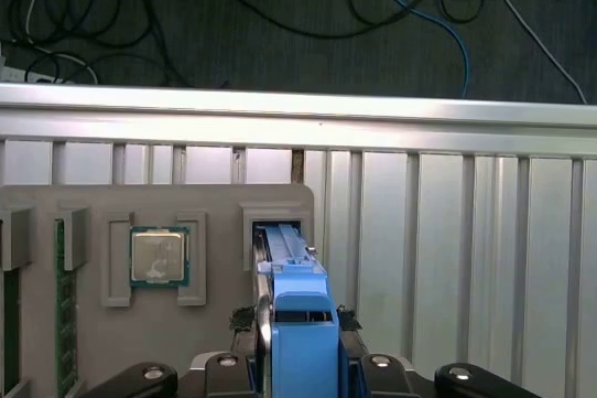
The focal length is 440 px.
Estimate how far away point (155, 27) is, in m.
1.113
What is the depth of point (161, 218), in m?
0.278
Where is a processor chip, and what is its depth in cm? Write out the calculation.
Pixel: (159, 258)
Endpoints: (159, 227), (159, 284)
Apparent size = 284 - 227 = 57 px
Physical size ~ 3.6 cm
Distance from the camera = focal length * physical size / apparent size = 440 * 3.6 / 57 = 27.8 cm
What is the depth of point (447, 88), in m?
1.147
